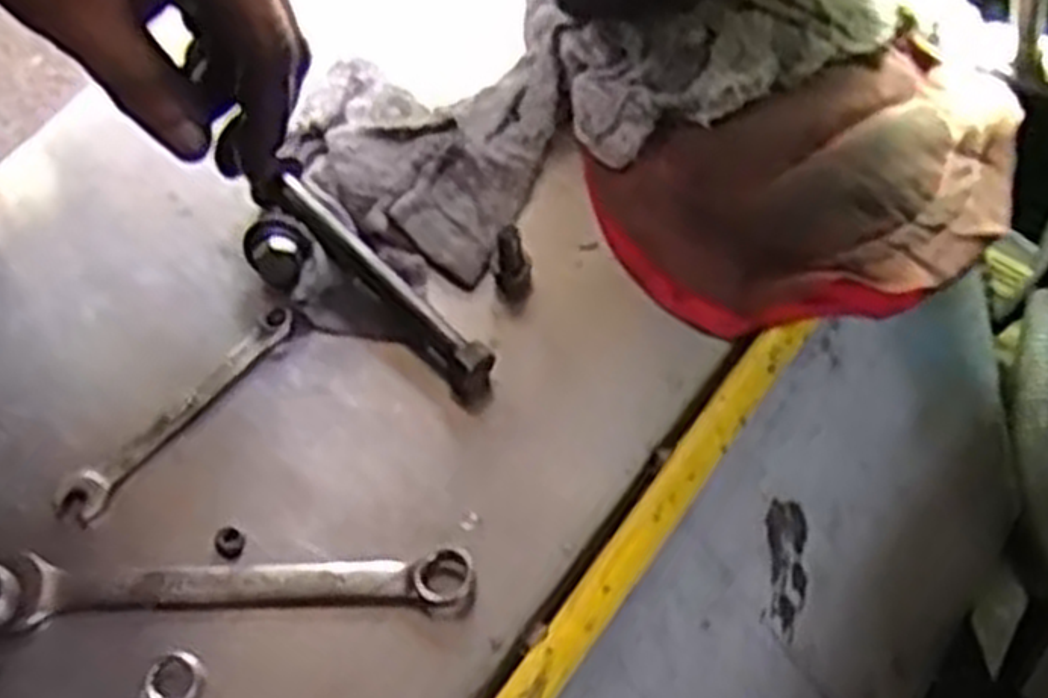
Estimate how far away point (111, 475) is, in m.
0.45
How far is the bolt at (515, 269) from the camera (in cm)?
47.7
